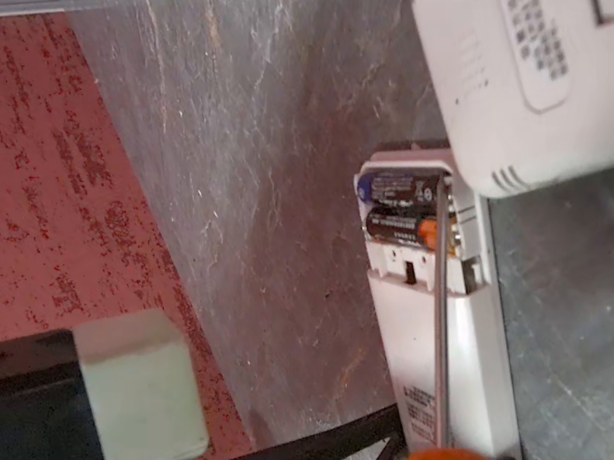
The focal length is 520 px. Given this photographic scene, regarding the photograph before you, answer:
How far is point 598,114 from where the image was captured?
8.5 cm

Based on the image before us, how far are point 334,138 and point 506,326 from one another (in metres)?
0.10

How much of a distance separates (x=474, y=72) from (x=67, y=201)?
672 millimetres

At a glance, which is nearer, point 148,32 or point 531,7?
point 531,7

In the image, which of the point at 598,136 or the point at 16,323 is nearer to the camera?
the point at 598,136

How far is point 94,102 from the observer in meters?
0.76

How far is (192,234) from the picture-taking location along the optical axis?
508mm

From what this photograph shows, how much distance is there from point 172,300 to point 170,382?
1.959ft

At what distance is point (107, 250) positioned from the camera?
0.70 meters

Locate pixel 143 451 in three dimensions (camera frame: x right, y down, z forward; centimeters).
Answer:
(-3.4, 4.5, 11.9)

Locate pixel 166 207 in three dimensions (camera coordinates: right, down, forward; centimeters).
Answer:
(-12.9, -1.6, 57.4)

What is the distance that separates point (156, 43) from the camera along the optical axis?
0.41 metres

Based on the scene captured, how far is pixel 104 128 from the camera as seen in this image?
2.472ft

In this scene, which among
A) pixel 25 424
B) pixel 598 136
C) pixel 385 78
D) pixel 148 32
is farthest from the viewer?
pixel 148 32

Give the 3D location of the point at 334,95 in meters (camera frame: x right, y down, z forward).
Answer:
(0.012, -0.045, 0.204)

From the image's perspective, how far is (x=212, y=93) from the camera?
0.33 m

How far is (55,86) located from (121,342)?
705 millimetres

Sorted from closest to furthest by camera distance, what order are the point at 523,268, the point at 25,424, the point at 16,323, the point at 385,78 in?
the point at 25,424 → the point at 523,268 → the point at 385,78 → the point at 16,323

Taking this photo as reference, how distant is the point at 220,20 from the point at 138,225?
0.47m

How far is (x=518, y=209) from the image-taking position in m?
0.13

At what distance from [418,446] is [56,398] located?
120 millimetres

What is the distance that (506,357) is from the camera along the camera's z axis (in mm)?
147

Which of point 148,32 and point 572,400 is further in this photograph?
point 148,32
